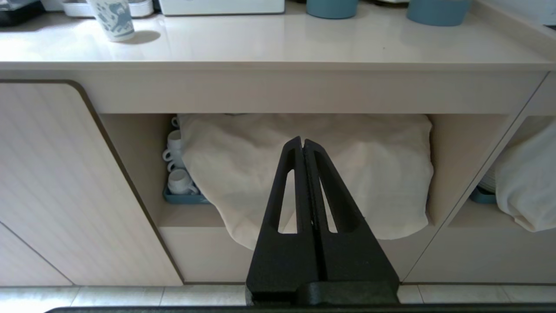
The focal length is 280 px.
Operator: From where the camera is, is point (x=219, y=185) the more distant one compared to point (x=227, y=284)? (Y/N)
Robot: N
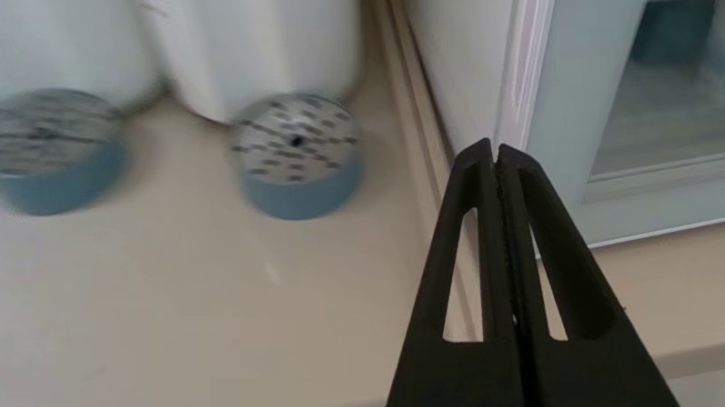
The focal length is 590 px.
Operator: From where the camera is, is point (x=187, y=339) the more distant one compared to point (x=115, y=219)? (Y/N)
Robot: N
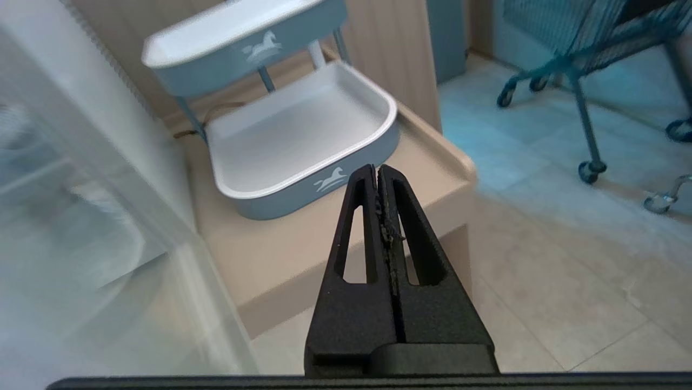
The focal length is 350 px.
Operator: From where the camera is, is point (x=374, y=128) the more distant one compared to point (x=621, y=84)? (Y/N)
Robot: N
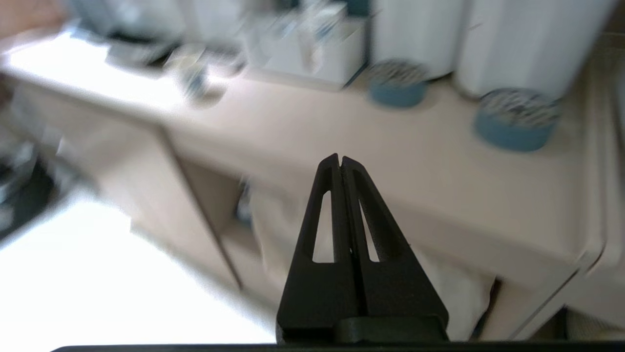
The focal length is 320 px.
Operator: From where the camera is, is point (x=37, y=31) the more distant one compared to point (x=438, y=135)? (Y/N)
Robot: Y
